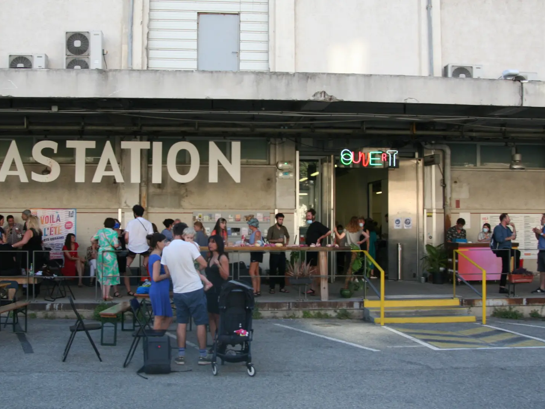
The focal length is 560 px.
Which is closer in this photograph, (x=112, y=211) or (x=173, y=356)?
(x=173, y=356)

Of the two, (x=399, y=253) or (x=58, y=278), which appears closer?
(x=58, y=278)

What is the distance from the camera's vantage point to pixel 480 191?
51.6 feet

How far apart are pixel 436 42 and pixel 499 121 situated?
2641mm

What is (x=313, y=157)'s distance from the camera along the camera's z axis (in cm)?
1540

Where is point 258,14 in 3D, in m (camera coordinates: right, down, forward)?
(-0.37, -4.96, 14.69)

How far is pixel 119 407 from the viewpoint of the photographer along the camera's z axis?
5.69m

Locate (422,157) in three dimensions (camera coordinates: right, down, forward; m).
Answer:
(4.08, -1.27, 15.56)

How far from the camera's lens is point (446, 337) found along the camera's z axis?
384 inches

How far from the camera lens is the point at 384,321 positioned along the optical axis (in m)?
10.9

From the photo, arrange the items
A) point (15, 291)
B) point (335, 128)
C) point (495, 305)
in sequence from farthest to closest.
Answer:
point (335, 128) → point (495, 305) → point (15, 291)

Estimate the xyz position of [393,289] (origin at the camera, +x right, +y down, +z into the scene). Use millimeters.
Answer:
(2860, 2009, 13451)

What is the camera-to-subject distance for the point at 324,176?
15.4m

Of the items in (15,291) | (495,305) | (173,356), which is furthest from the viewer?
(495,305)

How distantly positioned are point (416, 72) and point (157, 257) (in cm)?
997

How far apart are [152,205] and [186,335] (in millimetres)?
6461

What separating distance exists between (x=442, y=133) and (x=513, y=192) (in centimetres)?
299

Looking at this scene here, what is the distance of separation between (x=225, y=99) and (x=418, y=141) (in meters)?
5.95

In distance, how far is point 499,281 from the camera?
14719 millimetres

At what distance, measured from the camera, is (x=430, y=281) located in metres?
15.1

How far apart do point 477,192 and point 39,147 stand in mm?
11559

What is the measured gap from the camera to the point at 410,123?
47.8 feet

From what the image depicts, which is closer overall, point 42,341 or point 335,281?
point 42,341
